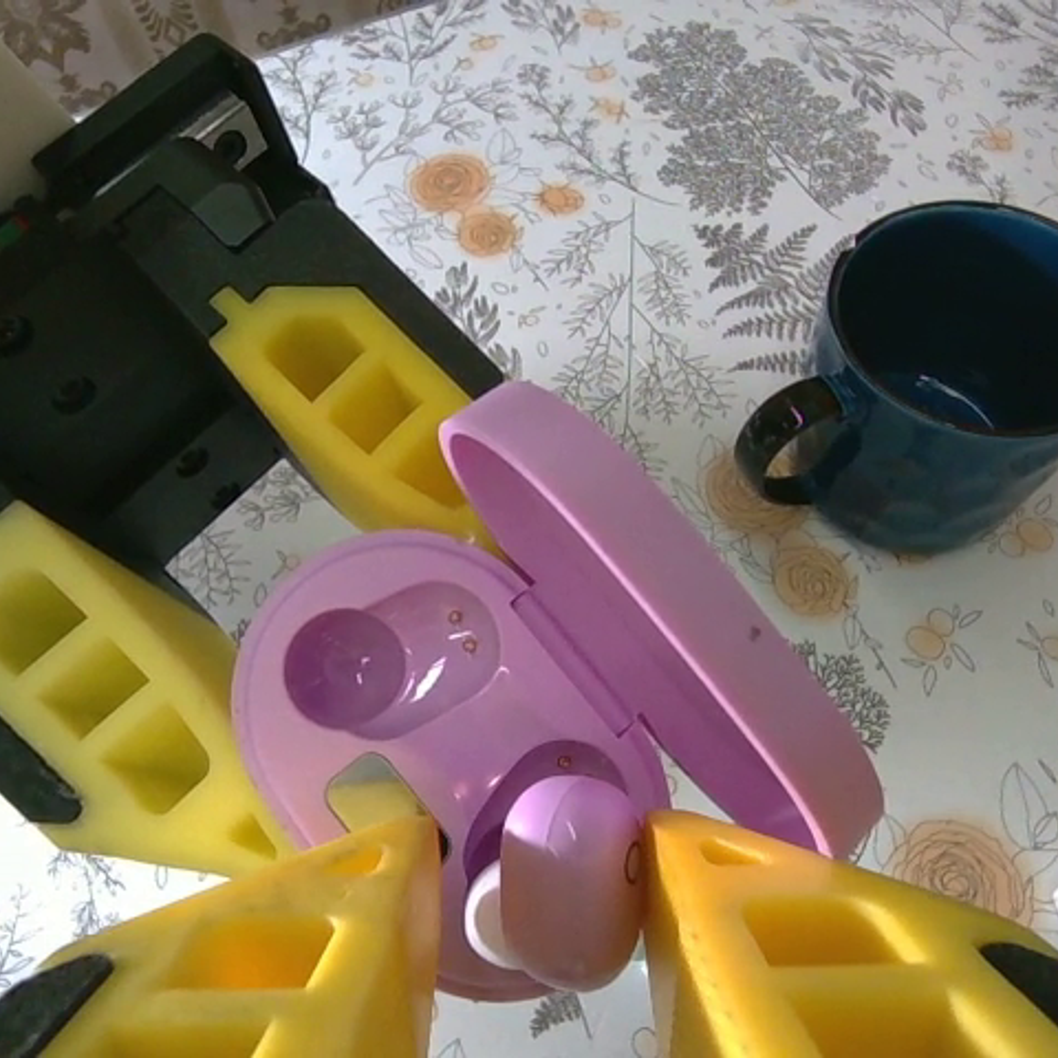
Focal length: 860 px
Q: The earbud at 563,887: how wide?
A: about 16 mm
